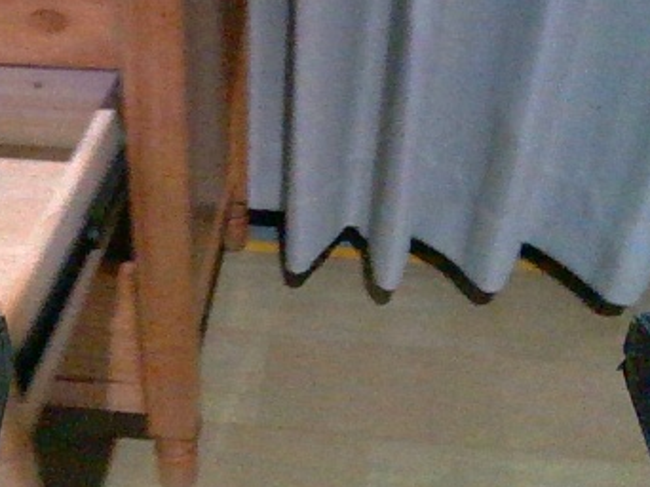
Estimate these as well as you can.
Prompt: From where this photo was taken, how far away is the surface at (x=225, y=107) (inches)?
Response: Roughly 29.0 inches.

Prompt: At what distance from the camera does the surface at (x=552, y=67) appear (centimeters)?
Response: Roughly 74.9 centimeters.

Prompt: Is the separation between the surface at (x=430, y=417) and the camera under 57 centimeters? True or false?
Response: false

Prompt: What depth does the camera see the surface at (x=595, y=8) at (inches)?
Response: Maybe 29.4 inches.

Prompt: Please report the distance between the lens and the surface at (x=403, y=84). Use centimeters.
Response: Somewhere near 77.0 centimeters.

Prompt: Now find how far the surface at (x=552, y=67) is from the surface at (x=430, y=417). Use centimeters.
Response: It's about 37.3 centimeters.

